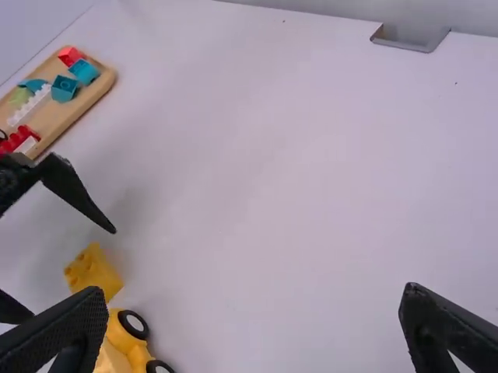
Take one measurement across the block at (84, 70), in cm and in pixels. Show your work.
Actual span ~ 3.1 cm
Edges: (77, 78), (91, 65)
Span in pixels = sqrt((91 - 77)**2 + (78 - 65)**2) = 19 px
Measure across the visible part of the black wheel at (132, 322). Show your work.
Actual span ~ 2.7 cm
Edges: (121, 311), (147, 337)
Span in pixels = sqrt((147 - 121)**2 + (337 - 311)**2) = 37 px
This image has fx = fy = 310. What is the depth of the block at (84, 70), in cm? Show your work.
Depth = focal length * actual span / span in pixels = 310 * 3.1 / 19 = 50.6 cm
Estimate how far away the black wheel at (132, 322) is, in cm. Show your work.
Depth = focal length * actual span / span in pixels = 310 * 2.7 / 37 = 22.6 cm
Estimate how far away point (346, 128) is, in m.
0.265
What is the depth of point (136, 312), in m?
0.250
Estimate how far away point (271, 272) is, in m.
0.225
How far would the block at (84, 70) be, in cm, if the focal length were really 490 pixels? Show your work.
Depth = focal length * actual span / span in pixels = 490 * 3.1 / 19 = 79.9 cm
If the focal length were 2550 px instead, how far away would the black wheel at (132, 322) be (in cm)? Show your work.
Depth = focal length * actual span / span in pixels = 2550 * 2.7 / 37 = 186.1 cm
